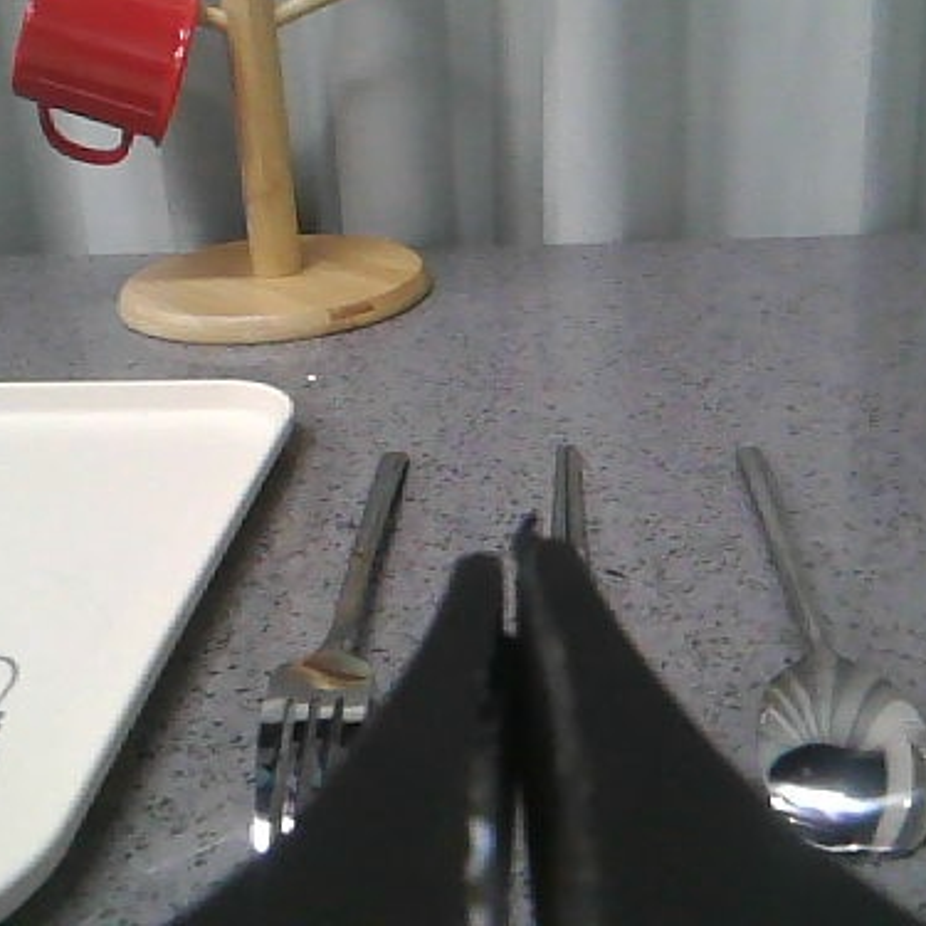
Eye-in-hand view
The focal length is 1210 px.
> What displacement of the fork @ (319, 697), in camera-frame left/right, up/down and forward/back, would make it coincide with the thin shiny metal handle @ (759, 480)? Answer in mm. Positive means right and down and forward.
[123, -28, 128]
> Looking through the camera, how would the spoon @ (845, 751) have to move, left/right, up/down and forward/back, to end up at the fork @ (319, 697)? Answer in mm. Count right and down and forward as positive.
[-111, -9, 7]
